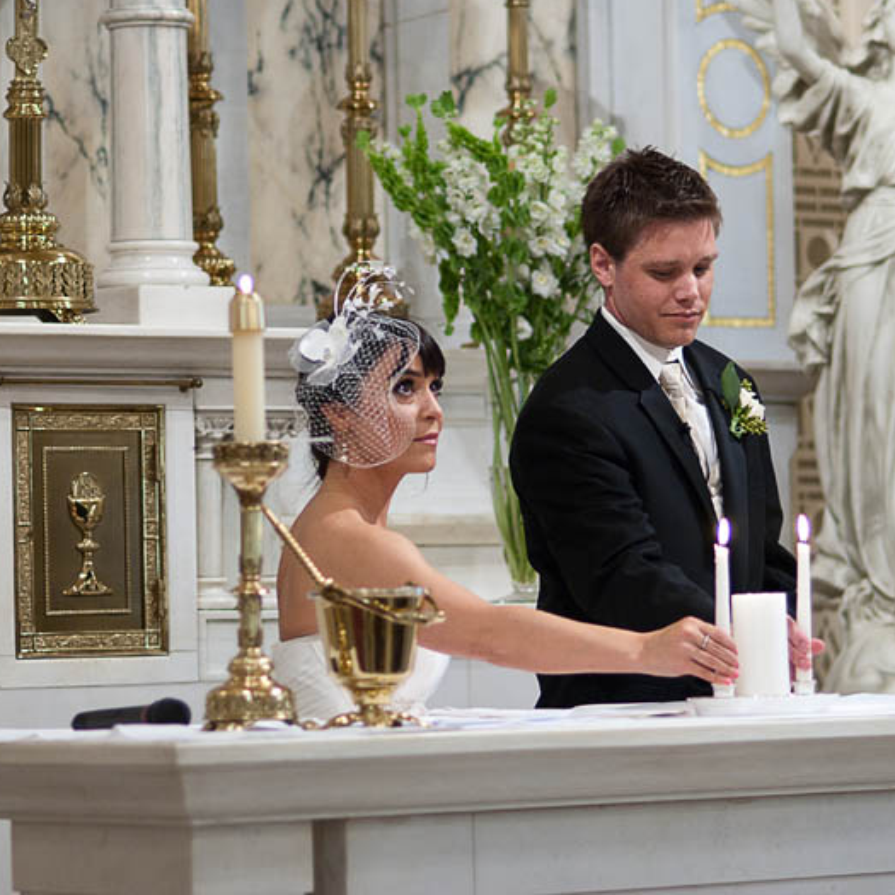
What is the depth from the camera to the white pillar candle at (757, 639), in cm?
566.2
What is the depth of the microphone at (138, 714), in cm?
532.6
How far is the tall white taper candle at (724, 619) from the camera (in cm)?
569.2
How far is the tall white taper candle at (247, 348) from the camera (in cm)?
500.0
